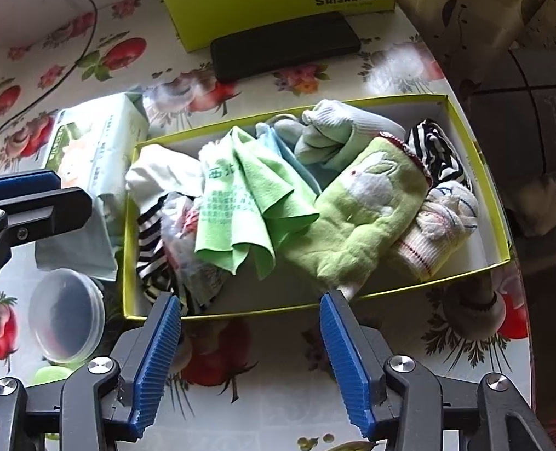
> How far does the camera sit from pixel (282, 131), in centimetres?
25.3 cm
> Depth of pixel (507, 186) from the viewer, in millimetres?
502 mm
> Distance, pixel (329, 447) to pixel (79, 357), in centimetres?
18.7 cm
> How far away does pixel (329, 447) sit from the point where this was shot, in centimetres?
20.4 cm
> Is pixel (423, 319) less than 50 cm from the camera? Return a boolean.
true
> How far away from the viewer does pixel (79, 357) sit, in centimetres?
19.0 cm
